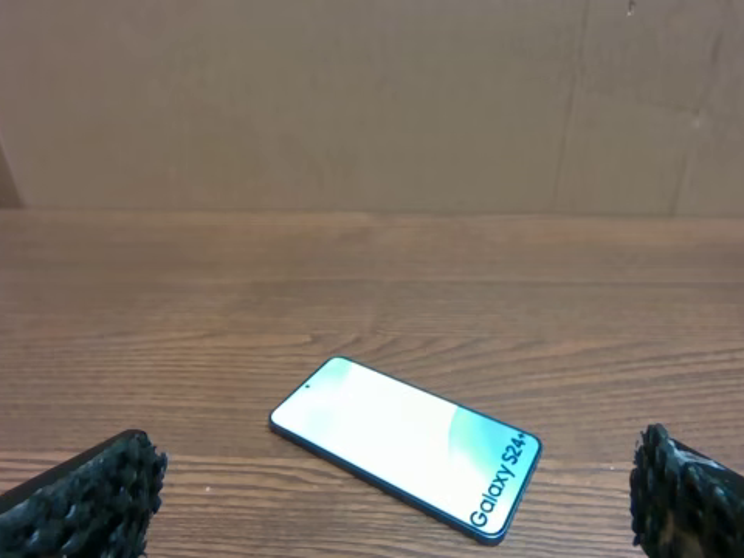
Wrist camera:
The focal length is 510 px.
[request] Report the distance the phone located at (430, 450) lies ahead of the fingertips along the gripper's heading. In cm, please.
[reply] ~15.1 centimeters.
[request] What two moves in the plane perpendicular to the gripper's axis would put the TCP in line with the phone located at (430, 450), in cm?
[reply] Right by 1.6 centimeters, down by 14.8 centimeters.
